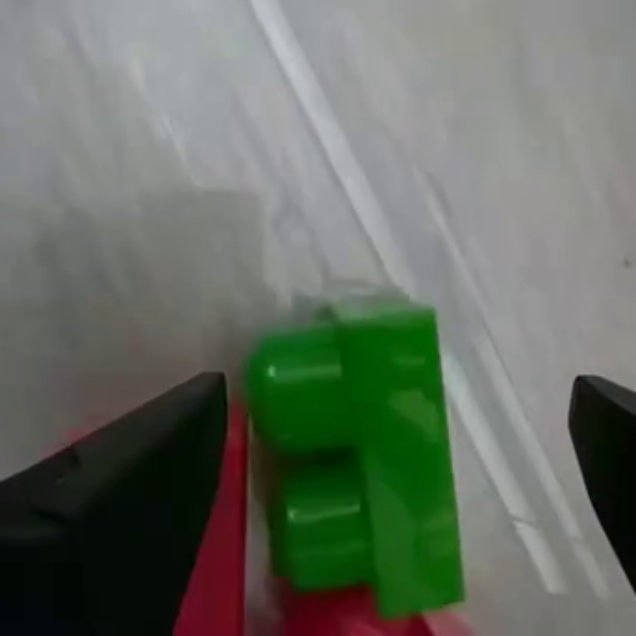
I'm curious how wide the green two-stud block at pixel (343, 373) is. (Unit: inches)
Maybe 1.4 inches.
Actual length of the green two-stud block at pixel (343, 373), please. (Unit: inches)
Approximately 2.5 inches.
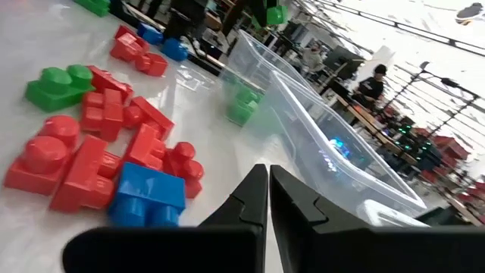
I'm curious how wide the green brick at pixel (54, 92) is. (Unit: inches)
Maybe 1.8 inches.
